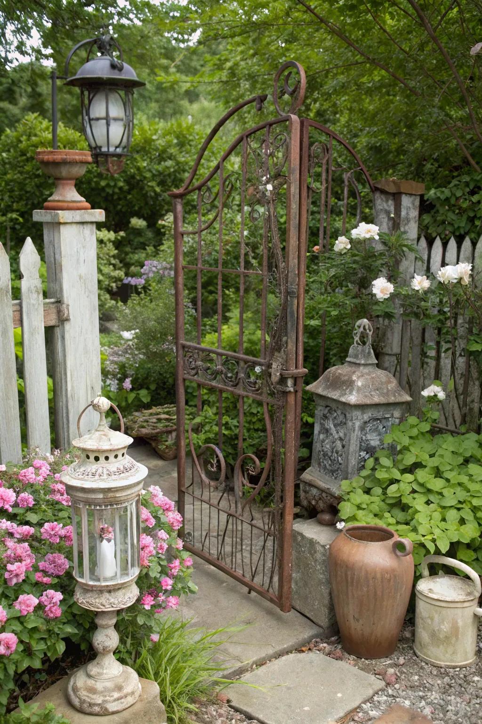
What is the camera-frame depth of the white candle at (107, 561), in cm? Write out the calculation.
Opposite edges: (107, 540), (108, 579)
Real span across the line of sight ≈ 13.2 cm
Span in the image = sqrt((108 - 107)^2 + (579 - 540)^2) = 39 px
Focal length ≈ 670 px
Depth = focal length * real span / span in the image = 670 * 13.2 / 39 = 226.8 cm
